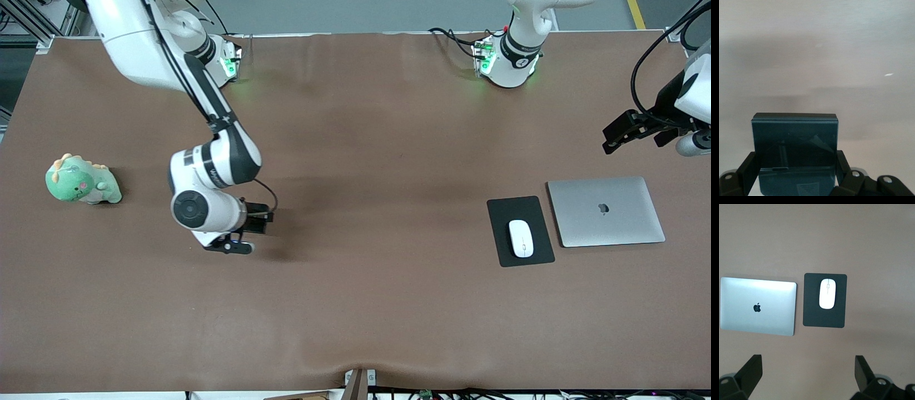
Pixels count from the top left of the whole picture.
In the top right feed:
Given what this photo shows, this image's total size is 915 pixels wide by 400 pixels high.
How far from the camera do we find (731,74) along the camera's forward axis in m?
0.194

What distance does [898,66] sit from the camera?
0.667 feet

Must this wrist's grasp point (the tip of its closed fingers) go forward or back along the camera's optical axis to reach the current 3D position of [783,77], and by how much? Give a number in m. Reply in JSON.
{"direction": "forward", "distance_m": 0.037}

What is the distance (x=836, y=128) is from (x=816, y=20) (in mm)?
123

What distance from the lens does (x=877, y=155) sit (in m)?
0.256

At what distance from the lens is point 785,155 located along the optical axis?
133 millimetres

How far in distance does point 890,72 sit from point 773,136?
163 millimetres

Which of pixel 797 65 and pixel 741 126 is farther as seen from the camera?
pixel 741 126

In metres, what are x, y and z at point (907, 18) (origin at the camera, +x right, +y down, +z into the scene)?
(0.102, -0.089, 0.183)

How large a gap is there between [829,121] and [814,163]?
0.041 meters

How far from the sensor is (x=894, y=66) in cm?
20.3

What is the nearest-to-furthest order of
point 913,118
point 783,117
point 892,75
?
point 783,117, point 892,75, point 913,118

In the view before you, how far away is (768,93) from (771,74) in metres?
0.026

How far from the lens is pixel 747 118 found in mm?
219

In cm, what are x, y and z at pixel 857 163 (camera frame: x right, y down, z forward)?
(6.6, 10.7, 26.1)

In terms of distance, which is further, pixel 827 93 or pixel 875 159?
pixel 875 159

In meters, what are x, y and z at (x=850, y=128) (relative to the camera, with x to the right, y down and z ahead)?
(0.049, 0.045, 0.234)

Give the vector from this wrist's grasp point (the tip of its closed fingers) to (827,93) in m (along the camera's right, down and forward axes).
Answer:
(0.035, -0.067, 0.049)

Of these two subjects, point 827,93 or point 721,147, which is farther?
point 721,147

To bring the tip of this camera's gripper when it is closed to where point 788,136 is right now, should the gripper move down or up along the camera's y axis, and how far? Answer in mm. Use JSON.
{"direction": "up", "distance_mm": 29}

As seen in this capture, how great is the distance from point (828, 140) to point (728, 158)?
0.199 m

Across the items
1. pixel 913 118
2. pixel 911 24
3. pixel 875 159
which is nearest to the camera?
pixel 911 24

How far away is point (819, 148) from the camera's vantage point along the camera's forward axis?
0.437 ft

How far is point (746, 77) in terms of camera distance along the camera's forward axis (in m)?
0.197

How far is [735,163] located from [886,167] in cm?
24.9

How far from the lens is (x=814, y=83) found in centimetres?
20.5

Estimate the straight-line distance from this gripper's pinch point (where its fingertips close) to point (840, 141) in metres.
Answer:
0.097
